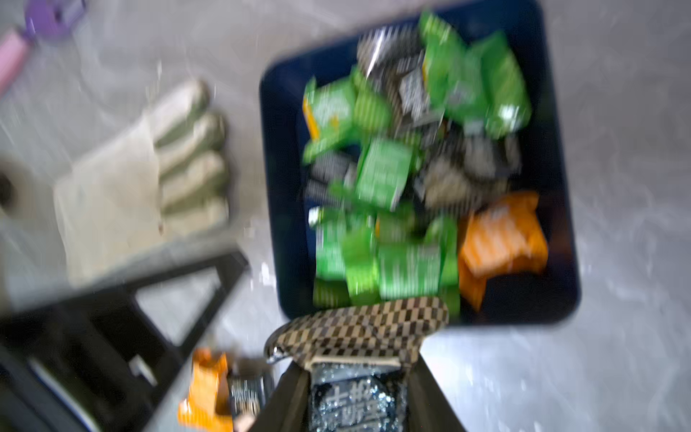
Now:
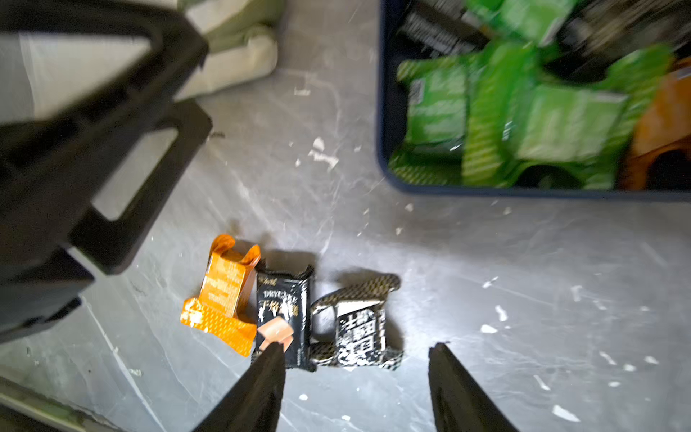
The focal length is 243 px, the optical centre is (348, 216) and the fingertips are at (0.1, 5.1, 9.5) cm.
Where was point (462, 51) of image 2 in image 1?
[345, 206]
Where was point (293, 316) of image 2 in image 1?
[256, 410]
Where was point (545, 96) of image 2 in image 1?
[385, 252]
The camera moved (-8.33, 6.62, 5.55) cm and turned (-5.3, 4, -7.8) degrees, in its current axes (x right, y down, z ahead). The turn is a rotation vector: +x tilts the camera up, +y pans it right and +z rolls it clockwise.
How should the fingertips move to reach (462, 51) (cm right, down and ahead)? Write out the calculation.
In image 1: (345, 206)
Lens distortion: small
Corrected for the turn = (345, 206) rotated by (5.3, -4, 7.8) degrees = (331, 182)
Parallax in x = 331 - 462 = -131 px
Pixels from centre = 331 - 348 = -17 px
Depth = (focal length · move right - pixels from centre · move ahead) / parallax = (243 · (-8.33) - (-17) · 5.55) / (-131) = (-2024.19 - (-94.35)) / (-131) = -1929.84 / (-131) = 14.7 cm
Right of the camera ≈ 6.9 cm
Down from the camera ≈ -9.3 cm
Offset = (right, down, depth) - fingertips = (6.9, -9.3, 14.7) - (0.1, 5.1, 9.5) = (6.8, -14.4, 5.2) cm
Between the fingers? no
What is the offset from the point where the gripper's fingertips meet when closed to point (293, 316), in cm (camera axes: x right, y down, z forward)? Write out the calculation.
In image 1: (256, 410)
Lens distortion: small
Corrected for the turn = (256, 410) rotated by (5.3, -4, 7.8) degrees = (219, 367)
Parallax in x = 219 - 293 = -74 px
Pixels from centre = 219 - 348 = -129 px
Depth = (focal length · move right - pixels from centre · move ahead) / parallax = (243 · (-8.33) - (-129) · 5.55) / (-74) = (-2024.19 - (-715.95)) / (-74) = -1308.24 / (-74) = 17.7 cm
Right of the camera ≈ -4.0 cm
Down from the camera ≈ 6.7 cm
Offset = (right, down, depth) - fingertips = (-4.0, 6.7, 17.7) - (0.1, 5.1, 9.5) = (-4.1, 1.6, 8.2) cm
Between the fingers? no
